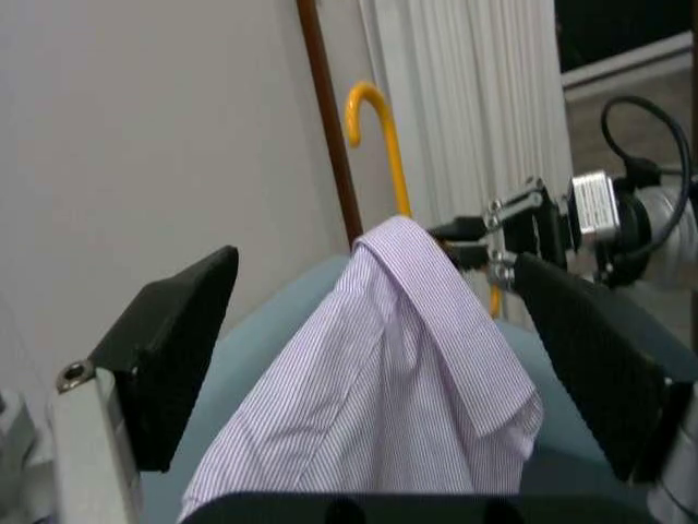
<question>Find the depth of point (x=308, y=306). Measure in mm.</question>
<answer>854 mm.</answer>
